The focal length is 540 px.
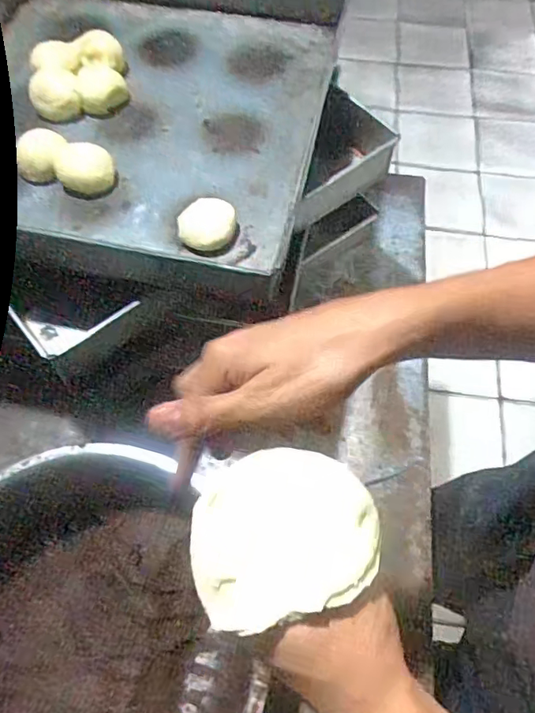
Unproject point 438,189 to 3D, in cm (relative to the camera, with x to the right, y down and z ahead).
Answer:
(55.3, -54.0, 176.2)

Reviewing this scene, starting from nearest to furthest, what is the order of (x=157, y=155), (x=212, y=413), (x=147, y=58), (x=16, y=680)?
(x=212, y=413), (x=16, y=680), (x=157, y=155), (x=147, y=58)

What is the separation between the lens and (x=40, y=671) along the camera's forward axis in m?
0.540

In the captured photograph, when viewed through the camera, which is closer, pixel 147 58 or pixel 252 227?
pixel 252 227

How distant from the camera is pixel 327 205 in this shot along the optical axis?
61.9 centimetres

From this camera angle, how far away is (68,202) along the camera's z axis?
57.7cm

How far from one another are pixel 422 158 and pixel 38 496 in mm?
1924

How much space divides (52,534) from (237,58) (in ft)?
1.964

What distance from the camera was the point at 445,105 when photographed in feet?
6.866

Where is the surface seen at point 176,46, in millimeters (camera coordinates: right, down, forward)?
(-119, -403, 710)

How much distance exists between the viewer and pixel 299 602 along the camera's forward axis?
0.241m

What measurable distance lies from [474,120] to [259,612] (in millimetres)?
2177

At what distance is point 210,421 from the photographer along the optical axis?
30.1 cm

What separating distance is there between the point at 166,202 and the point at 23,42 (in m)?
0.439

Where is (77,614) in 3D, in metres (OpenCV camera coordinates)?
(-0.199, 0.271, 0.572)

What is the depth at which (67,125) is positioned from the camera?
25.12 inches

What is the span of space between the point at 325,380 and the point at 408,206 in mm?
652

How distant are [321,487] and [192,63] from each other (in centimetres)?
62.0

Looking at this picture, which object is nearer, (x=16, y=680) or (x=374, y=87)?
(x=16, y=680)

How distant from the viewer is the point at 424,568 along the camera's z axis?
0.628m

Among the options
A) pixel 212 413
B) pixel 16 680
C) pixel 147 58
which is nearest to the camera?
pixel 212 413

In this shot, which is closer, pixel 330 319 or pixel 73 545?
pixel 330 319

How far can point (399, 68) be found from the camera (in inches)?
85.61
